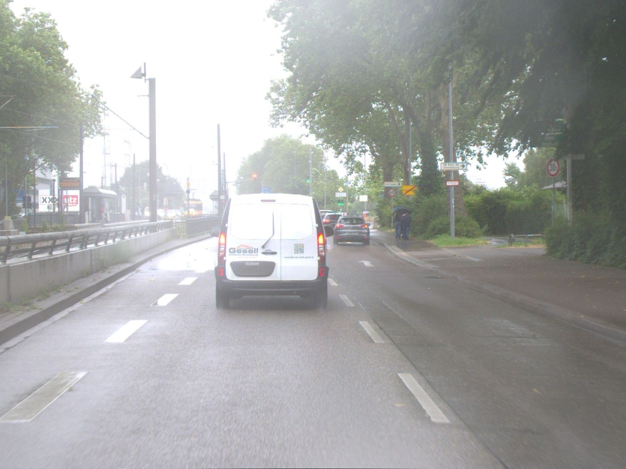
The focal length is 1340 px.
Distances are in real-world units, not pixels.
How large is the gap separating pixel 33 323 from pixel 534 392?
24.7 feet

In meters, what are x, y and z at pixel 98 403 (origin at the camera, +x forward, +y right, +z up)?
(10.54, -1.69, -1.33)

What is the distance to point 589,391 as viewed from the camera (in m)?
11.7

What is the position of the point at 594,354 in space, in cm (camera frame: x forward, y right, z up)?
(1500, 314, -133)

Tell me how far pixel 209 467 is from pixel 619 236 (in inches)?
1135

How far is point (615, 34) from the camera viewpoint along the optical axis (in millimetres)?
28383

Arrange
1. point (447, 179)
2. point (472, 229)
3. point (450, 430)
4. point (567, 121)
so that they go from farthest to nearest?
point (447, 179)
point (472, 229)
point (567, 121)
point (450, 430)

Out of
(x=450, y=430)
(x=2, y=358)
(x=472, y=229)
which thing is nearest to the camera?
(x=450, y=430)

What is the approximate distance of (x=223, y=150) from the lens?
1965 centimetres

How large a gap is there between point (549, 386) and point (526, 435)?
2687 millimetres

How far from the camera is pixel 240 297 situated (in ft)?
65.8

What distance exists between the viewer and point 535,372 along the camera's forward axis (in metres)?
13.2

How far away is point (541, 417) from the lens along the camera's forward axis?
1001cm

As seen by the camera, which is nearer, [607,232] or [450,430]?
[450,430]

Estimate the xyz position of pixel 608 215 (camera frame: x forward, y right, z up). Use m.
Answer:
(38.17, 8.40, 0.55)

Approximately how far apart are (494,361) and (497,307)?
766 centimetres

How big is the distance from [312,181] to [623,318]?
4819mm

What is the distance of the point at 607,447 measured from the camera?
897cm

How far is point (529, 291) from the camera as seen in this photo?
2436 cm

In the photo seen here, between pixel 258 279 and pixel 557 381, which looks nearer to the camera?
pixel 557 381

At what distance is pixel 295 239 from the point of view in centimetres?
1973

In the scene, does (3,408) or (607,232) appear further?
(607,232)

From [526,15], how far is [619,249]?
29.1 feet
